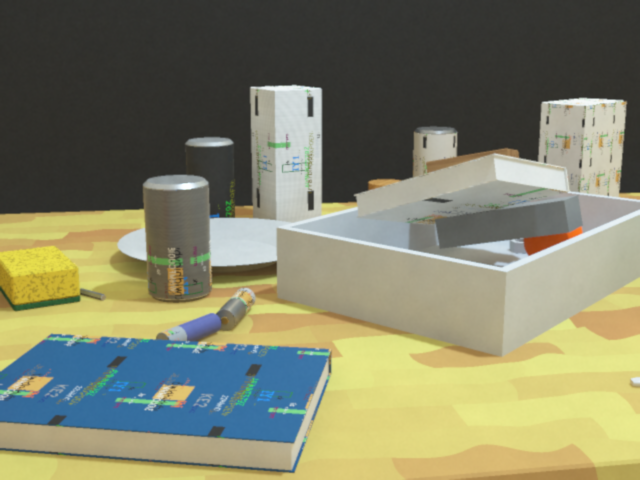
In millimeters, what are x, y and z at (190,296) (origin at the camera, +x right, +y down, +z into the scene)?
(-132, 57, 873)

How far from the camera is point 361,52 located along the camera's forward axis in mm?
1442

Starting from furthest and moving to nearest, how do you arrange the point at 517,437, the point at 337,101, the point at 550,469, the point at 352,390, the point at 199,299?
the point at 337,101
the point at 199,299
the point at 352,390
the point at 517,437
the point at 550,469

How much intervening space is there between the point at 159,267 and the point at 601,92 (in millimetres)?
981

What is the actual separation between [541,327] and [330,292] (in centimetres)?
20.3

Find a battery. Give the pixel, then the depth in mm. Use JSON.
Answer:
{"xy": [193, 329], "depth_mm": 755}

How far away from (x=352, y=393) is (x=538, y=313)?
0.213m

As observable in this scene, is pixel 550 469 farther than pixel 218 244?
No

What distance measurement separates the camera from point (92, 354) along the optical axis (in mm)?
677

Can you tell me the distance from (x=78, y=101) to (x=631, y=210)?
0.865 m

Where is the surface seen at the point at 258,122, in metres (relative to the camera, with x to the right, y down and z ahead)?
(-0.084, -0.161, 1.177)

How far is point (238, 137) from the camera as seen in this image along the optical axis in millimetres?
1441

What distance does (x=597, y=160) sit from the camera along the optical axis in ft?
3.614

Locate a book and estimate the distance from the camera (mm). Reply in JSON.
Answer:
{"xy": [164, 401], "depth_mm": 591}

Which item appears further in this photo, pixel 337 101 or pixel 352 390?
pixel 337 101

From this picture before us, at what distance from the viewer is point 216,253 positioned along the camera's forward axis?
1.053m

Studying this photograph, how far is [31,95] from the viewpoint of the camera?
137.2cm

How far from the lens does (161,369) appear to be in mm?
647

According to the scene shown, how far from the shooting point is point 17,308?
848mm
